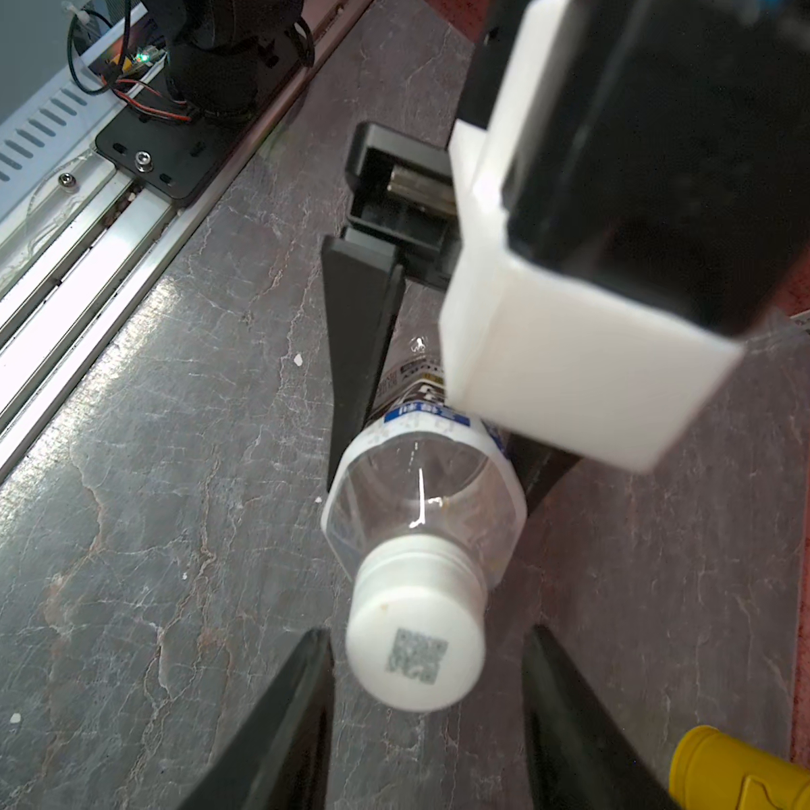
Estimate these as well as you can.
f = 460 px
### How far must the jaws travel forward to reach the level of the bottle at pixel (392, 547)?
~1.3 cm.

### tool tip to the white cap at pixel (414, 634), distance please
~0.9 cm.

